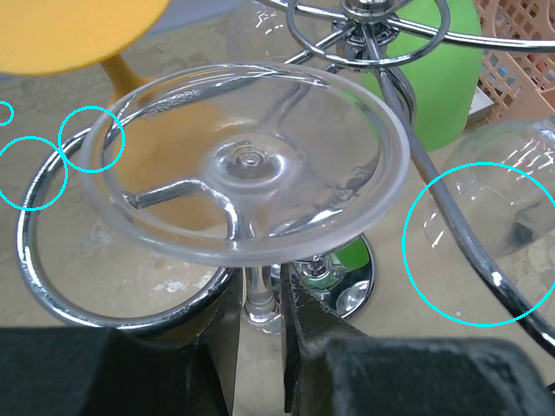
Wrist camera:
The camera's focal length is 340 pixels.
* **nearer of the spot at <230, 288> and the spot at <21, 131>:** The spot at <230, 288>.
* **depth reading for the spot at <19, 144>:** 49 cm.
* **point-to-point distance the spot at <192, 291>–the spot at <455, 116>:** 32 cm.
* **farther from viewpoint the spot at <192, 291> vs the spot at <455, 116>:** The spot at <192, 291>.
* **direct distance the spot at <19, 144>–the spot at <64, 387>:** 61 cm.
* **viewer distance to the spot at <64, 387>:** 3 cm.
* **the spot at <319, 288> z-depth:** 37 cm.
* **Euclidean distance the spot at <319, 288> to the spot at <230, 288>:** 28 cm.
